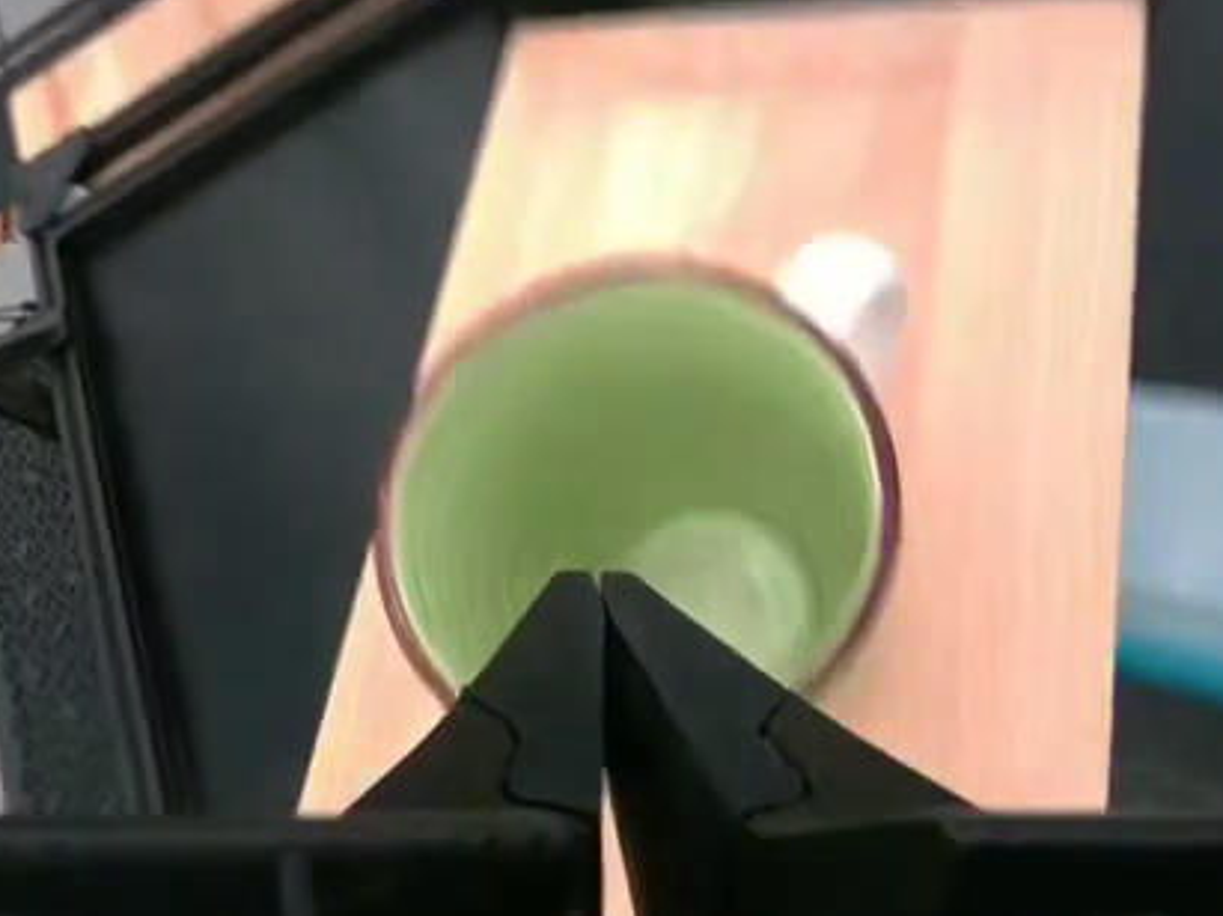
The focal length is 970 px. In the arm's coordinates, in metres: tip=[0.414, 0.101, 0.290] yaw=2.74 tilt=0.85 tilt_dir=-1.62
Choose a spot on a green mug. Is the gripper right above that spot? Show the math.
Green mug: pixel (644, 435)
Spot straight below the gripper: (833, 816)
Gap right in the image ≈ -0.014 m
Gap up in the image ≈ 0.066 m
Image right, in the arm's axes = (cos(yaw), sin(yaw)) = (cos(2.74), sin(2.74)) = (-0.920, 0.391)
Image up, in the arm's axes = (-sin(yaw), cos(yaw)) = (-0.391, -0.920)
Move = gap right × image right + gap up × image up = -0.014 × (-0.920, 0.391) + 0.066 × (-0.391, -0.920) = (-0.013, -0.066) m
Goal = tip + move = (0.414, 0.101) + (-0.013, -0.066) = (0.401, 0.035) m
Length of the move = √((-0.013)² + (-0.066)²) = 0.067 m
Lined up (within 0.02 m)? 0.067 ≥ 0.02, so no
